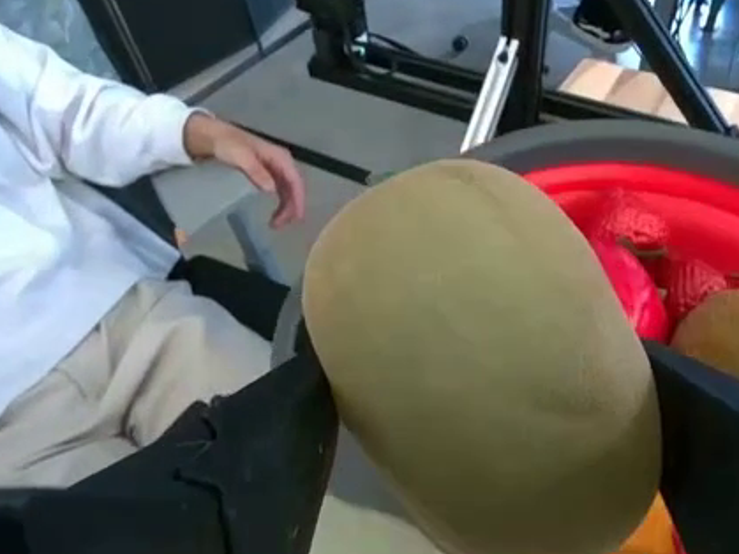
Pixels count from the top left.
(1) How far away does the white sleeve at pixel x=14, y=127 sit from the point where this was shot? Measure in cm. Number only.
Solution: 77.2
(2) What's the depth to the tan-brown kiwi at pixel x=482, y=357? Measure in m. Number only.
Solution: 0.082
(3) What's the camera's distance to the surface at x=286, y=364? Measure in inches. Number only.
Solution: 3.8
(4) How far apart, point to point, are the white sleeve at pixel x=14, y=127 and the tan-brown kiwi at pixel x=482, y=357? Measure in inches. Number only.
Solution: 33.5
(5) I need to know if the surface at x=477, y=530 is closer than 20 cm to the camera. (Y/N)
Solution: Y.
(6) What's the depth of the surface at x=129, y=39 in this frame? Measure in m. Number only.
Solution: 2.179
